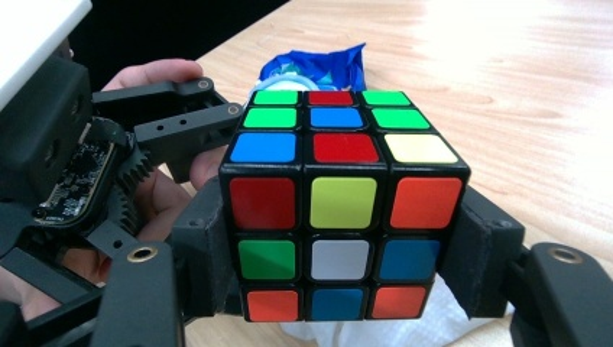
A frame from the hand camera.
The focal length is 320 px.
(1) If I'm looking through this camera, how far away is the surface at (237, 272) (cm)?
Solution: Roughly 8.5 cm.
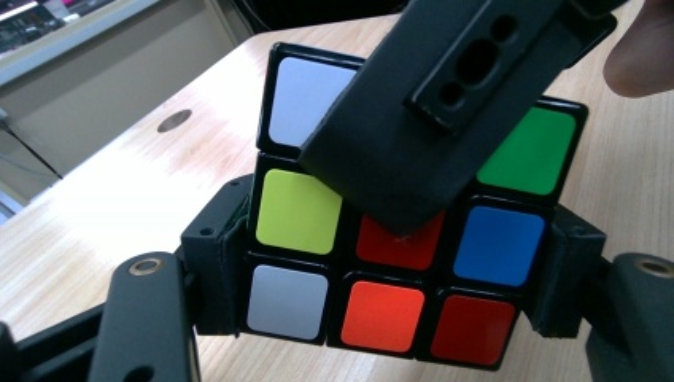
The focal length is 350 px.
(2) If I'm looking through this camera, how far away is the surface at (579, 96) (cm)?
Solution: Roughly 22.5 cm.
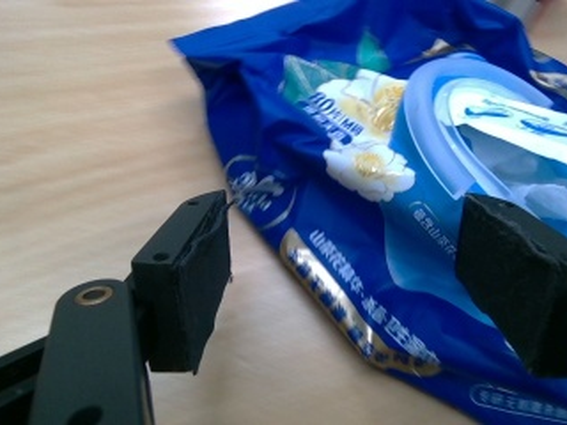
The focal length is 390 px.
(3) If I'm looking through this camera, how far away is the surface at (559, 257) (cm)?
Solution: Roughly 6.3 cm.
